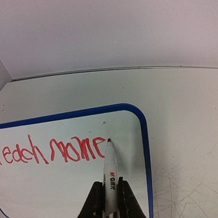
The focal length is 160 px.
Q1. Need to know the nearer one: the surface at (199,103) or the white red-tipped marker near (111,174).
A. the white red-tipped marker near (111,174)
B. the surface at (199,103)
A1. A. the white red-tipped marker near (111,174)

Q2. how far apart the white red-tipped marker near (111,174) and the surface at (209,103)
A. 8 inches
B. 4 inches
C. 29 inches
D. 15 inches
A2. D. 15 inches

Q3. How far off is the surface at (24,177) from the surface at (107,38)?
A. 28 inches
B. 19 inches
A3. B. 19 inches

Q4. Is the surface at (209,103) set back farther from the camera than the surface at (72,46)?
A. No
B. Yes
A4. A. No

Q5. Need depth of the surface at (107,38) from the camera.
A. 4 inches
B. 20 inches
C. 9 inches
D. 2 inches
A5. B. 20 inches

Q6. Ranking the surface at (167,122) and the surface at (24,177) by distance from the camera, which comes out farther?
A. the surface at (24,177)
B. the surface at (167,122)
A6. B. the surface at (167,122)

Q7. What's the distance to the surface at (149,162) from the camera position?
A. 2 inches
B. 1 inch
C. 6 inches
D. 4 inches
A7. C. 6 inches

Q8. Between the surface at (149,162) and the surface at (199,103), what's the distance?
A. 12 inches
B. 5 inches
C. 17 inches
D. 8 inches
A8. A. 12 inches

